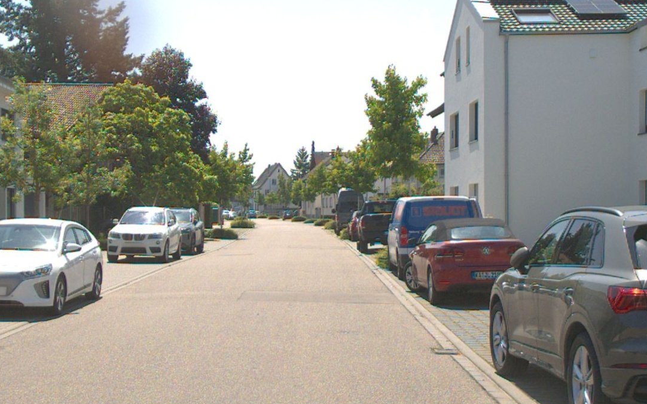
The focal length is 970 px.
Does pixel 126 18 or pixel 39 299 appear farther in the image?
pixel 126 18

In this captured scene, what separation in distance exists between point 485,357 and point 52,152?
24.8 metres

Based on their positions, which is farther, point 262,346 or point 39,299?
point 39,299

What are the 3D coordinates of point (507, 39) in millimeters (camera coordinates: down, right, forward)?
(-5297, 6282, 33466)

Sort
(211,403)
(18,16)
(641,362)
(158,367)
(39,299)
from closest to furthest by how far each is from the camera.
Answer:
(641,362) < (211,403) < (158,367) < (39,299) < (18,16)

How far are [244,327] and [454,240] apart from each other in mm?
4690

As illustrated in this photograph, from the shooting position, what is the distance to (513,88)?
1324 inches

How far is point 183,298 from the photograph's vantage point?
17876mm

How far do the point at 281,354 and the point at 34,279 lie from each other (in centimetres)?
547

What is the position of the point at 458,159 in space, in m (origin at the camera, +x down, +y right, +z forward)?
(-1.63, 5.38, 38.73)

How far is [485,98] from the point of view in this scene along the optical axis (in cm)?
3359

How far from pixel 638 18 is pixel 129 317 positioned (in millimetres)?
25819

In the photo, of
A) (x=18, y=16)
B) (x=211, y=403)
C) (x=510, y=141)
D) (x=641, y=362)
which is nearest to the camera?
(x=641, y=362)

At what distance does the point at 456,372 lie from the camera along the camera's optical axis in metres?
9.99

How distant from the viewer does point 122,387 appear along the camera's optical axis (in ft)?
29.0

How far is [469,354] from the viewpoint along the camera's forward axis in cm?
1139

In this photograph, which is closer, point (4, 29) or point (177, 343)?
point (177, 343)

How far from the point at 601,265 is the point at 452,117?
34.4 m

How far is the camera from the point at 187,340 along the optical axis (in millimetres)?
12082

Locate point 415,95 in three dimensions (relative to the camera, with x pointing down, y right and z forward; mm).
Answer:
(-3016, 2739, 28870)

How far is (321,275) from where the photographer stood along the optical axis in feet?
77.4

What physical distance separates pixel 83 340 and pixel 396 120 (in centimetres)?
1745

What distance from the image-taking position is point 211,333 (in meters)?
12.8
